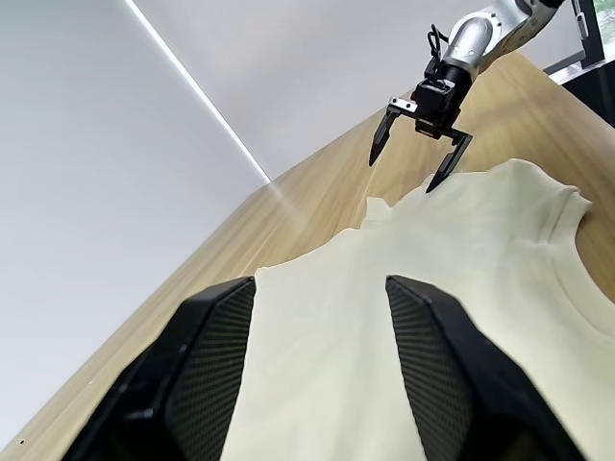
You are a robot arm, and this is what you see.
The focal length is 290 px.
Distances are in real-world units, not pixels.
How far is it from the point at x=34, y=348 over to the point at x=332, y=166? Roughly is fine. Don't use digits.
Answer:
Seventy-one centimetres
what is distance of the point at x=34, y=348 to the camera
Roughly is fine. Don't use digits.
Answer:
Fifty-two centimetres
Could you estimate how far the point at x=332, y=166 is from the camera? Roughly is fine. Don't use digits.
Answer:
Seventy-four centimetres
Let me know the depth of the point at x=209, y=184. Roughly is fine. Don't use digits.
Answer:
Ninety-five centimetres
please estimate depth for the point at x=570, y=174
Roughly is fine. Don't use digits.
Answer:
Twenty-seven centimetres
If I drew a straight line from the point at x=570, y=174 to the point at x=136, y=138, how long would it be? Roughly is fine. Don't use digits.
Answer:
Ninety-three centimetres
